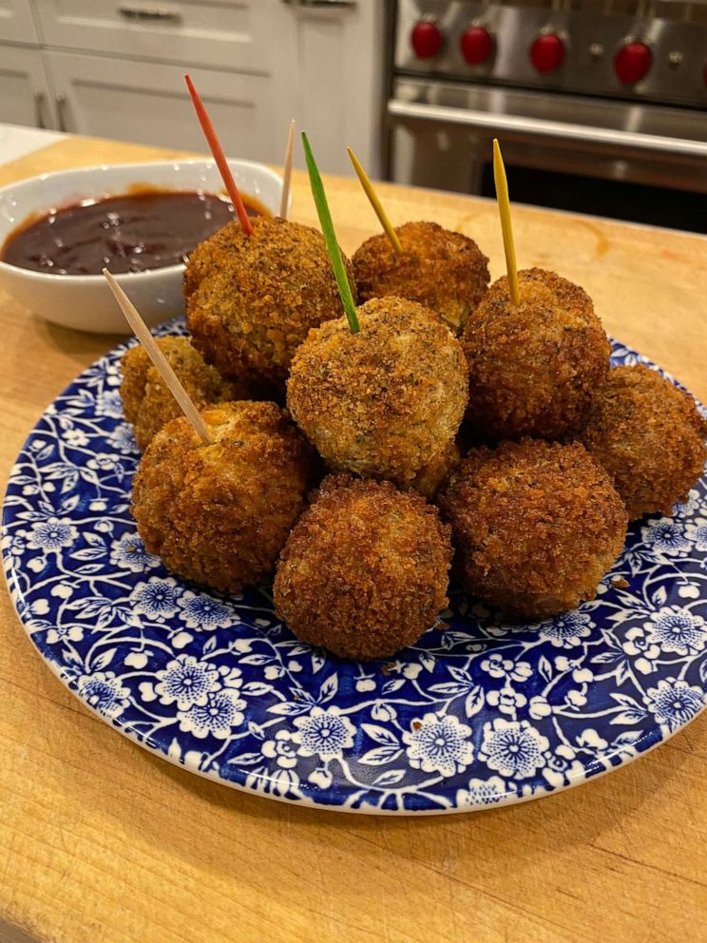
Checking: how far is the green-tipped toothpick near (331,238) from my camera right now? Measure in mm.
272
what depth is the fried stuffing ball near (221,493) at
Measure in mm.
281
What distance is there between the green-tipped toothpick near (331,238) and the fried stuffing ball near (221,493)? Measure in mm.
63
For point (547,353) and point (392,765), whose distance to the camera is larger?
point (547,353)
How far is point (457,622) from where the picture was taken? Measure in mm.
289
